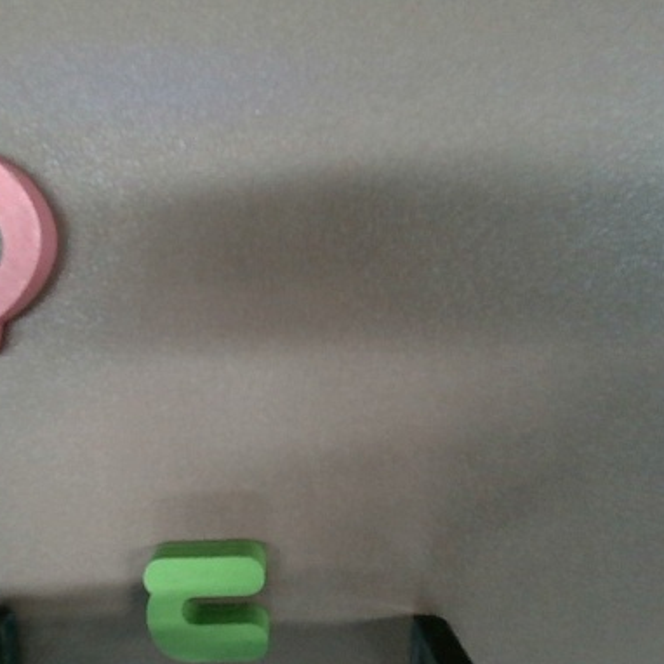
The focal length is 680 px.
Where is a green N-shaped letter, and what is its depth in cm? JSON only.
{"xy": [192, 631], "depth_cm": 13.5}
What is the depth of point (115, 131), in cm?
12.3
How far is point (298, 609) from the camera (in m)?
0.14
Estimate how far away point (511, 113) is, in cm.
12.1
